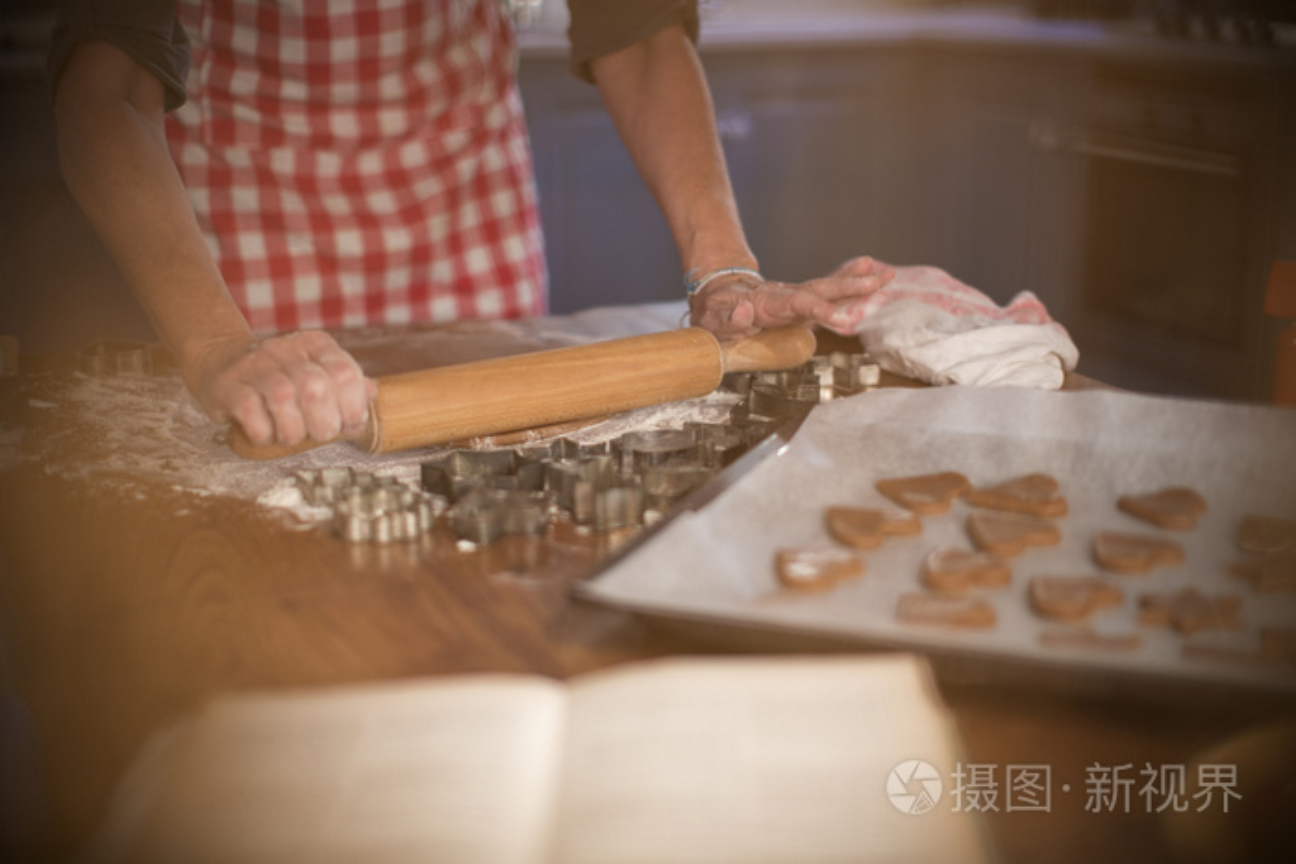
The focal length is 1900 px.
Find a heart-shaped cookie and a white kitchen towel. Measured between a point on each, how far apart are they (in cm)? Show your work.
Heart-shaped cookie: at (945, 611), depth ≈ 99.1 cm
White kitchen towel: at (963, 333), depth ≈ 141.8 cm
Offset in the image plane ≈ 18.6 cm
Depth offset = 141.8 − 99.1 = 42.7 cm
Straight-line distance = √(offset in the image plane² + depth offset²) = √(18.6² + 42.7²) = 46.6 cm
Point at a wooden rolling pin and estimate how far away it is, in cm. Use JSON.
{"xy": [552, 389], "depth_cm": 129.5}
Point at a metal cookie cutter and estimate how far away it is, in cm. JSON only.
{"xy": [369, 506], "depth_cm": 115.8}
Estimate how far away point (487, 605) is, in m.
1.065
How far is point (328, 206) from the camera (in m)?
1.782
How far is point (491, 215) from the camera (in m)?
1.866
